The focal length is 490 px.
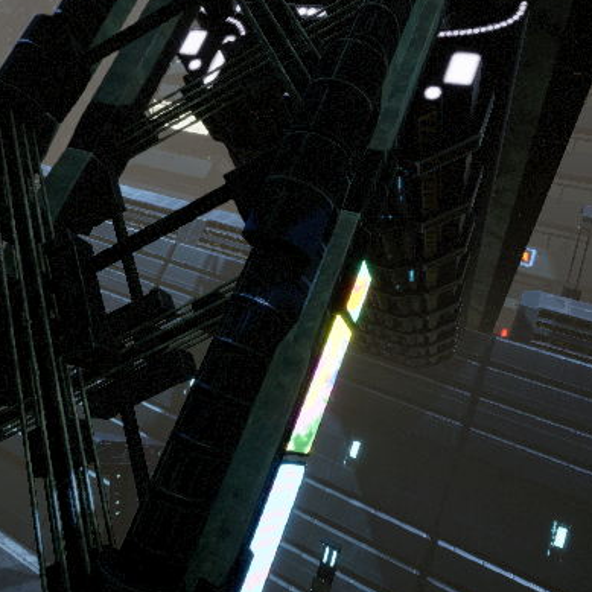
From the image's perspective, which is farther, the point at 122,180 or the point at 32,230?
the point at 122,180

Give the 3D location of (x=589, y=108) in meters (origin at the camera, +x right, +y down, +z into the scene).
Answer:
(16.14, -10.38, 26.69)

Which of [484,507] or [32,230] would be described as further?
[484,507]

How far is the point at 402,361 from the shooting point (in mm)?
14679

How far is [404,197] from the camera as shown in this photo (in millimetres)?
5518

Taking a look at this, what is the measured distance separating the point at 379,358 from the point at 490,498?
487 centimetres

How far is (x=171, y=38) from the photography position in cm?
480

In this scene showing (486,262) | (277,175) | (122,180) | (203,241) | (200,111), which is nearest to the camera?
(277,175)

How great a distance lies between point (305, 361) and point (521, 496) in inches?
521

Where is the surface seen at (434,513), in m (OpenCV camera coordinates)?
(3.89, 6.08, 14.22)

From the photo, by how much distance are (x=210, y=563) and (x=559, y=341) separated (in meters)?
15.0

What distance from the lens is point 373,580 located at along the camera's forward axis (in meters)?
13.9

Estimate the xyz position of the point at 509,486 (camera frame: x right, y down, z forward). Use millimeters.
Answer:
(5874, 5205, 13959)

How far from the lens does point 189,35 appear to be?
5.34 meters

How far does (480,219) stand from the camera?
7.76 metres

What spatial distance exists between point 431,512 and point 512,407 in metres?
3.79

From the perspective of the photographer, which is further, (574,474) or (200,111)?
(574,474)

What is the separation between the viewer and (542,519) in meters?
13.5

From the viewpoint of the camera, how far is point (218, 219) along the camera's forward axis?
779 inches

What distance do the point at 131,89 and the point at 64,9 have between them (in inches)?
33.9

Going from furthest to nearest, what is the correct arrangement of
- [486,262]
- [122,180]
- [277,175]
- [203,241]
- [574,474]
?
[122,180] → [203,241] → [574,474] → [486,262] → [277,175]

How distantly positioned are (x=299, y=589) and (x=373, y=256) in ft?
37.4

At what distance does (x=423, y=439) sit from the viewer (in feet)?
48.3
